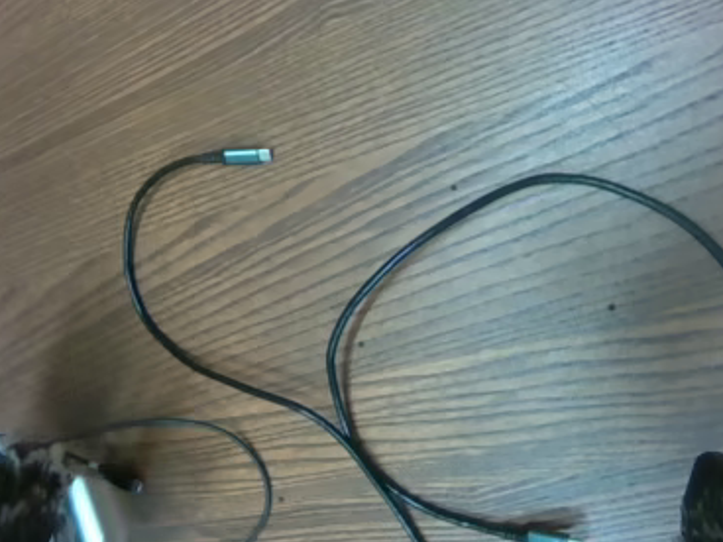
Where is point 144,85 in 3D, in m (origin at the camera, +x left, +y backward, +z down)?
(0.141, -0.413, -0.121)

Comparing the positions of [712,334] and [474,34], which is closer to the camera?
[712,334]

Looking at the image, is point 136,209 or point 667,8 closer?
point 667,8

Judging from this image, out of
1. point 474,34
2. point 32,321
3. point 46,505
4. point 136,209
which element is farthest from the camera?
point 32,321

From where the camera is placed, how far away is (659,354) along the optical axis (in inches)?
12.29

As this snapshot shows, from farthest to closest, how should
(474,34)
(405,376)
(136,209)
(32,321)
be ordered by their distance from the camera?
(32,321) > (136,209) > (405,376) > (474,34)

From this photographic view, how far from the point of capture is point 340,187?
0.37 m

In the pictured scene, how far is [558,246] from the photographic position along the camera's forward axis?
324mm

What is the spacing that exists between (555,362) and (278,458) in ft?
0.60

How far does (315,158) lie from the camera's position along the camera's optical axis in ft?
1.22

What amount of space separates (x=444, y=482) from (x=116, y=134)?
305mm

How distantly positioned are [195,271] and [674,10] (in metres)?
0.31

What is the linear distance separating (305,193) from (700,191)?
21.0 centimetres

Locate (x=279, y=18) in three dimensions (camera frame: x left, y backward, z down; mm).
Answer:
(48, -370, -149)

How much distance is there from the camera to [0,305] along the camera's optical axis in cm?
48.8

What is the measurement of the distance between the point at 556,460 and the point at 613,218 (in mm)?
131

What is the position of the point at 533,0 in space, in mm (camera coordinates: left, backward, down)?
(-87, -315, -137)

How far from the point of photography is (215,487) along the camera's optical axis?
0.43 meters

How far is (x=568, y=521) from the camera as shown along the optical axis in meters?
0.34

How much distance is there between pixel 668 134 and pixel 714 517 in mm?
253

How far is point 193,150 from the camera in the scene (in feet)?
1.33

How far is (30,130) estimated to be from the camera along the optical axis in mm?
457

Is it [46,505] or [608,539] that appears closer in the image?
[46,505]
